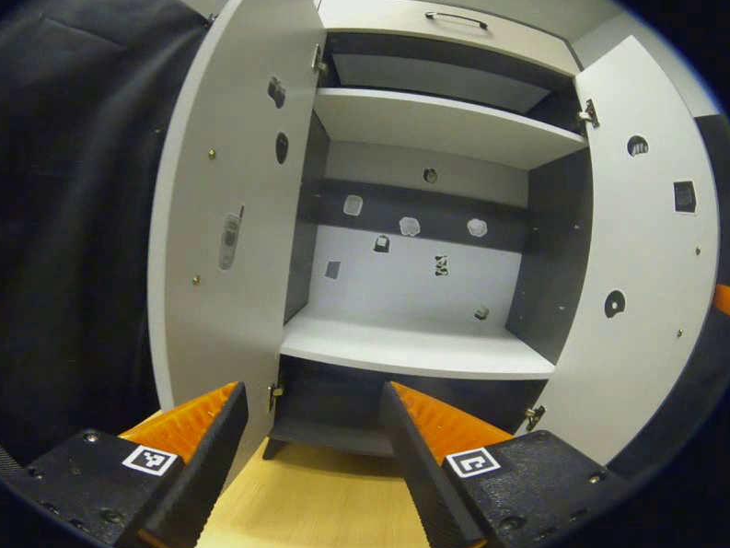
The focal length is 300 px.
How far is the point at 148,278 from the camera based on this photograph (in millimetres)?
138

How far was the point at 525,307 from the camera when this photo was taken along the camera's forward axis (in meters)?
0.56

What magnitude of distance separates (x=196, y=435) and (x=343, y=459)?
54.1cm

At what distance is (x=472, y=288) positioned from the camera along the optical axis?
643mm

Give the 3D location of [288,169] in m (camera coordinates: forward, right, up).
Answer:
(0.311, -0.085, 0.138)

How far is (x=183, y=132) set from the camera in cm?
12.5

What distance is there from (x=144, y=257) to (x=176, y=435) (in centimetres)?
68.3

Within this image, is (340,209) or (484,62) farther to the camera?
(340,209)

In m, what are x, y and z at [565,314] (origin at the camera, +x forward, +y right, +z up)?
(0.407, 0.340, -0.079)

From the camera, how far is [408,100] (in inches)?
14.49

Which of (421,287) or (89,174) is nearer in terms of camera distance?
(89,174)

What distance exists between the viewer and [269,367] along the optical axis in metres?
0.36

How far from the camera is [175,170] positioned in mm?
129

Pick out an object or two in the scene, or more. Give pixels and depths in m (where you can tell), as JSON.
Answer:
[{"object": "cabinet", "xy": [415, 343], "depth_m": 0.487}, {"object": "wooden tabletop", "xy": [318, 505]}, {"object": "handle", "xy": [457, 18]}]

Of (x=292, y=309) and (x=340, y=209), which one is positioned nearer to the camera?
(x=292, y=309)

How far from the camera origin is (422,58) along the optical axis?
41.4cm

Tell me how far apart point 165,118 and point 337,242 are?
0.58 metres

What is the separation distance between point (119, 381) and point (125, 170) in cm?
58.6
